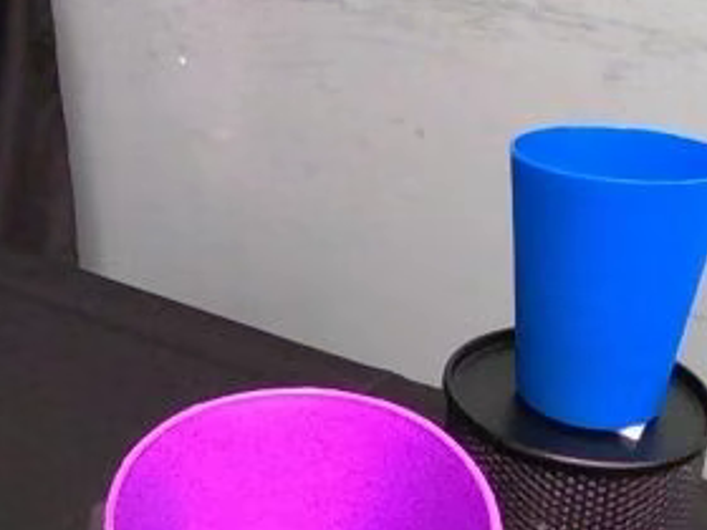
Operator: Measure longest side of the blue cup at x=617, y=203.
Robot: Roughly 9.6cm at its longest.
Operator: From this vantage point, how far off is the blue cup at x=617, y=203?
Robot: That's 26.7cm.
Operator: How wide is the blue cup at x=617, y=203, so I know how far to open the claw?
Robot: Somewhere near 5.1cm.
